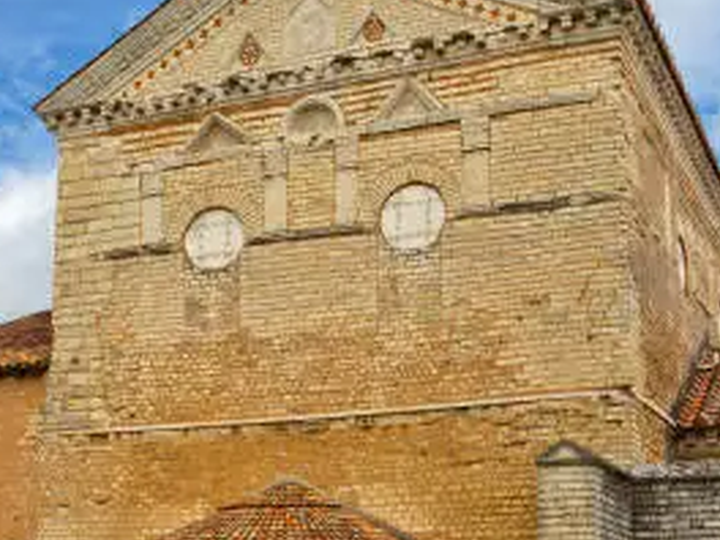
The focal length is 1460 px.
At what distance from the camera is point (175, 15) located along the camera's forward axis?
75.2 feet

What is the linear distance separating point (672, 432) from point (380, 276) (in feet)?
15.5

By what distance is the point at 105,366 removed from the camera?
876 inches

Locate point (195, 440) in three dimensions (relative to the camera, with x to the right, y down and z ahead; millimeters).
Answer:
(-2419, 2501, 21352)

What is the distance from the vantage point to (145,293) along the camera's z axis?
22.3 metres

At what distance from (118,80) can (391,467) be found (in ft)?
25.6

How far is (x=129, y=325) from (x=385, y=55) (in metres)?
5.61

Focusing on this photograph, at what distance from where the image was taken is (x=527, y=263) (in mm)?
19738

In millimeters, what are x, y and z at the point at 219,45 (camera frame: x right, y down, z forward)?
(-2143, -3430, 22641)

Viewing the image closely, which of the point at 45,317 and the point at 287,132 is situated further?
the point at 45,317

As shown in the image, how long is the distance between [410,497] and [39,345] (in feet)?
23.5

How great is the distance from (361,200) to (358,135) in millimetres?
968

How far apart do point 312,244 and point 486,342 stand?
10.3ft

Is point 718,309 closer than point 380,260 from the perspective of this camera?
No

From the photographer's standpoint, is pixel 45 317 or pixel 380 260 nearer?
pixel 380 260

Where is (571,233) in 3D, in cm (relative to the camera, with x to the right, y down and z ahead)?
(284, -49, 1956)

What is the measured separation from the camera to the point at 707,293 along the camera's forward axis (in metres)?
25.2

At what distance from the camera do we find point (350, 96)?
21430 millimetres

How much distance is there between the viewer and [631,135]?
65.6 feet

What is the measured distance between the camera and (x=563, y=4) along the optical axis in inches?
794

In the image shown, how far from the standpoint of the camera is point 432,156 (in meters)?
20.7
